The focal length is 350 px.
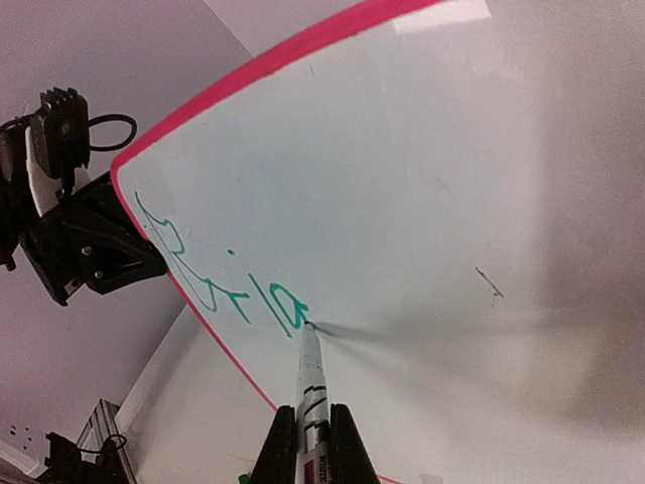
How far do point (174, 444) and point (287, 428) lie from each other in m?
0.49

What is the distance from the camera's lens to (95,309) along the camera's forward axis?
0.55 metres

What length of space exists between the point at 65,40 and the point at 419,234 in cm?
66.3

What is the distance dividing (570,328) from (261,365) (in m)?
0.18

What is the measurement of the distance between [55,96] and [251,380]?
0.790 ft

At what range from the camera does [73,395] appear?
1.746ft

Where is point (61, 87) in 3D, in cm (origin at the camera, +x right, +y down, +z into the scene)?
(-43.0, -26.5, 44.1)

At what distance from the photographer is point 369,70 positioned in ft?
0.22

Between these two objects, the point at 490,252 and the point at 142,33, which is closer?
the point at 490,252

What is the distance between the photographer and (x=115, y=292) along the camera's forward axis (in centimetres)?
57.5

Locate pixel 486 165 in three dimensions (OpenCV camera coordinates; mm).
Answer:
(37, -16, 67)

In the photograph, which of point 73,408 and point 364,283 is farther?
point 73,408

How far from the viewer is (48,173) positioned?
17.6 cm

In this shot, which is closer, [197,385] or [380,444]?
[380,444]

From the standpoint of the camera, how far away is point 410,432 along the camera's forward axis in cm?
17.0

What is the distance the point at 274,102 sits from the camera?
0.281ft

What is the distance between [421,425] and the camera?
159 mm

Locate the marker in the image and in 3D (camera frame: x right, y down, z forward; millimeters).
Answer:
(310, 363), at (-1, 44, 121)
